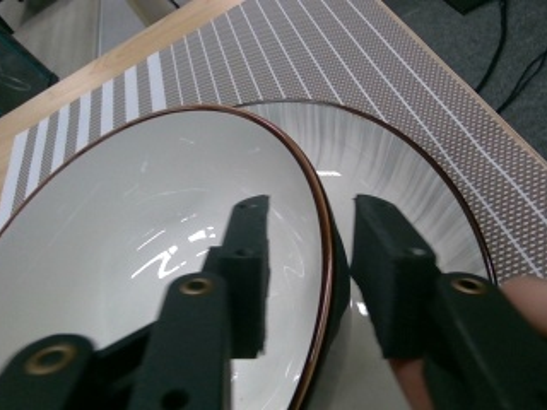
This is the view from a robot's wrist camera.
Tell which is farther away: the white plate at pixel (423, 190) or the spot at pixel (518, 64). The spot at pixel (518, 64)
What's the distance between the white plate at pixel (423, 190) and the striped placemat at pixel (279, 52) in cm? 15.7 centimeters
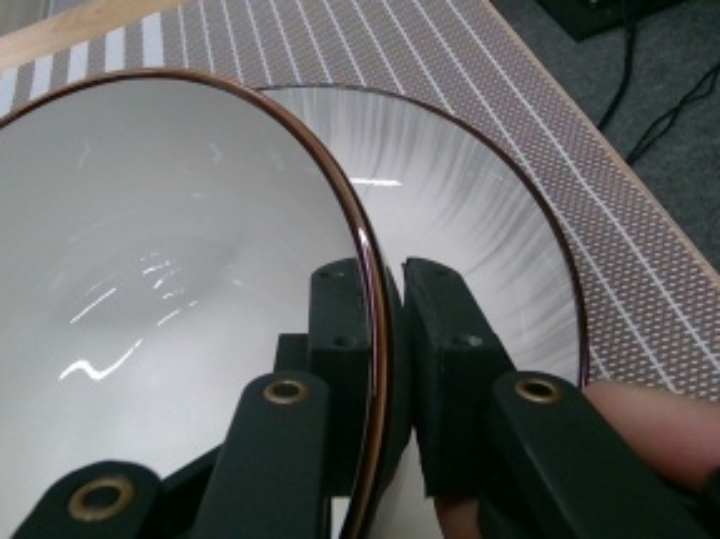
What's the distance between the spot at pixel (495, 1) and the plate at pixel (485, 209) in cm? 138.2 centimeters
